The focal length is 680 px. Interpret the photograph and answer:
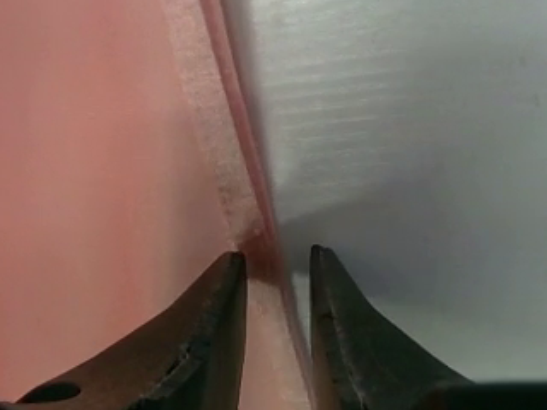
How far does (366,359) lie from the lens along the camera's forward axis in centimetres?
8.6

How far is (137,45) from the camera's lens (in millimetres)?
147

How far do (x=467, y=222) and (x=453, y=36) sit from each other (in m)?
0.038

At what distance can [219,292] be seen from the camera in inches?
4.53

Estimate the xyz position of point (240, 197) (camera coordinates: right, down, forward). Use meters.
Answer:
(-0.007, -0.002, 0.152)

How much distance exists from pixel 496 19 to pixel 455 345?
0.070m

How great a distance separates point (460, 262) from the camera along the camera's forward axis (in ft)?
0.460

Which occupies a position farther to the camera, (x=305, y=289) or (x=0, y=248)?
(x=0, y=248)

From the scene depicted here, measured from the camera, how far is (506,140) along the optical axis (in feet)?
0.419

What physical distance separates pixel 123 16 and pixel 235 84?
1.13 inches

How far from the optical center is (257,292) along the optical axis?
0.525 ft

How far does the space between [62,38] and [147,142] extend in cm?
3.0

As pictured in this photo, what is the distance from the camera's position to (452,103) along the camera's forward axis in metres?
0.128

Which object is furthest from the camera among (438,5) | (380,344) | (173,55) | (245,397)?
(245,397)

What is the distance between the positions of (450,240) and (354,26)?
0.048 m

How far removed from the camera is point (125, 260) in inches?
6.69

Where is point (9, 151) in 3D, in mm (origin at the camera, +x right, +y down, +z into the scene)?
(-65, -13, 170)

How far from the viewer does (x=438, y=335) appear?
148 millimetres

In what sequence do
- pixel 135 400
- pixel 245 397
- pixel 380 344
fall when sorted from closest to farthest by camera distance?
pixel 135 400 → pixel 380 344 → pixel 245 397

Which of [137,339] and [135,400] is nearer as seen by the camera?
[135,400]

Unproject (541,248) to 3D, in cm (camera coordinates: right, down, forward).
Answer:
(5.3, 0.9, 13.3)

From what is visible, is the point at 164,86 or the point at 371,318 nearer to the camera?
the point at 371,318

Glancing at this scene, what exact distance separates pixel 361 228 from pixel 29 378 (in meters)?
0.112
